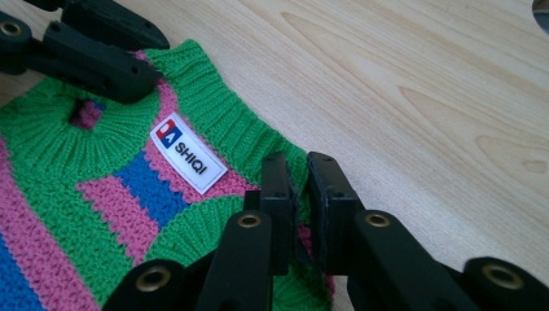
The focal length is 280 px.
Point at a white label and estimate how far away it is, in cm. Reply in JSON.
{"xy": [188, 153], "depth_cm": 9.9}
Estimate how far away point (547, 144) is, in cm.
12.2
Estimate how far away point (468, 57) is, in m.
0.142
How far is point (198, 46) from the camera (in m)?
0.139
